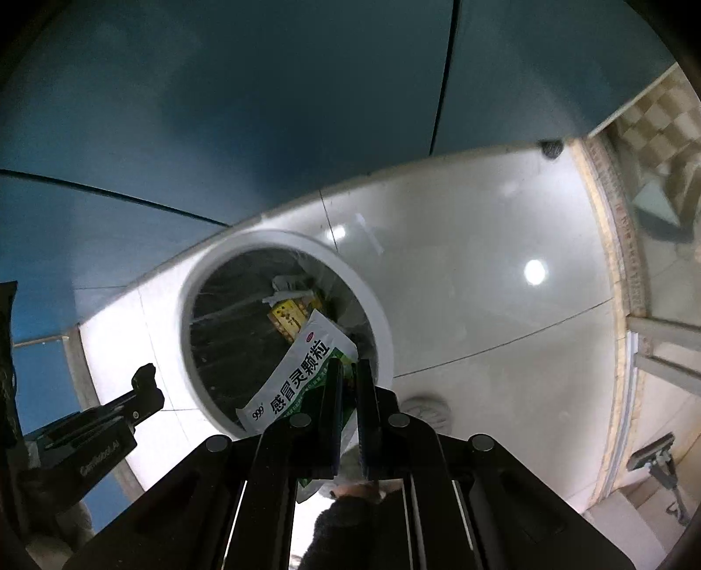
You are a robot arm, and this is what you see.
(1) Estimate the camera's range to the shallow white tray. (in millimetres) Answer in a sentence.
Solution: The camera can't see the shallow white tray from here.
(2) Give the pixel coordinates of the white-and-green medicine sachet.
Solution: column 298, row 373
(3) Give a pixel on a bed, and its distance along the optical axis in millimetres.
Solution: I don't see any bed in this image.
